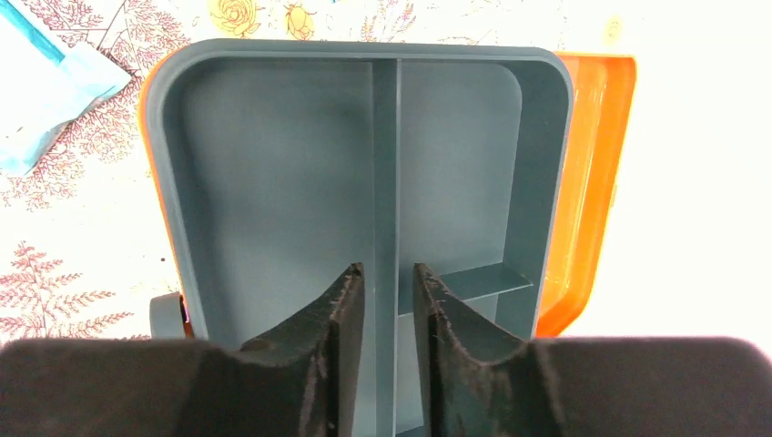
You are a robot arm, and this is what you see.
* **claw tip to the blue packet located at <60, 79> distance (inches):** 7.4
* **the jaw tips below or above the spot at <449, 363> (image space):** above
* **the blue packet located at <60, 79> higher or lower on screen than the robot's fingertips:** higher
